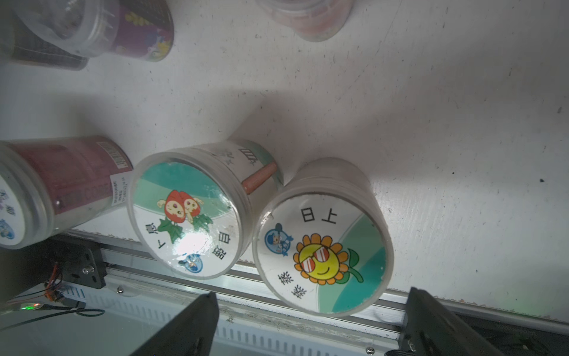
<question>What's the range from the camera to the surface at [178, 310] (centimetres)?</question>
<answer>about 26.4 centimetres</answer>
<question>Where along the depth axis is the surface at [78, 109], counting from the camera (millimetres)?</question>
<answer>about 213 millimetres</answer>
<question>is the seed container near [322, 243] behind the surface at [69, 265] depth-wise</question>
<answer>no</answer>
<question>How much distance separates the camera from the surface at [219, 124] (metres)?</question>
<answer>about 0.191 metres</answer>
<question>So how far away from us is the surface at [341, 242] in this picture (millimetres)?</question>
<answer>about 96 millimetres</answer>
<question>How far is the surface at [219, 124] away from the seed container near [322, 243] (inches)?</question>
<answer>about 6.0 inches</answer>
